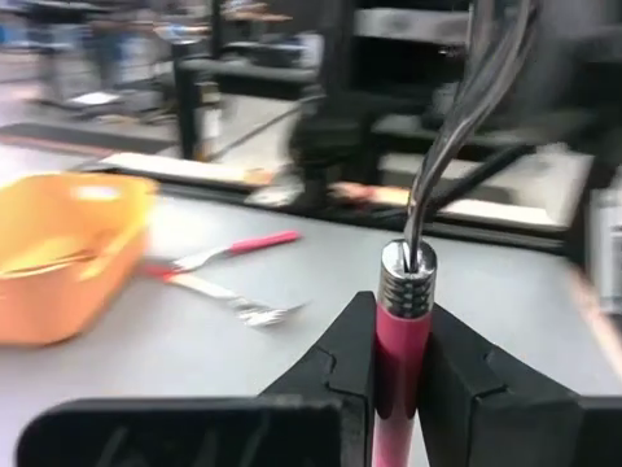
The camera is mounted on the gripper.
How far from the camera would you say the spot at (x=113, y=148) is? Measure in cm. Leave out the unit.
337.5

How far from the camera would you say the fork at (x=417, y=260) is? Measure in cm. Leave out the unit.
7.4

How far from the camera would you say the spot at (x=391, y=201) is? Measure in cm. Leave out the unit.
63.1

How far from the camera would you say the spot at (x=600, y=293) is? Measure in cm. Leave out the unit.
44.4

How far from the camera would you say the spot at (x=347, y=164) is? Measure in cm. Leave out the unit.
57.6

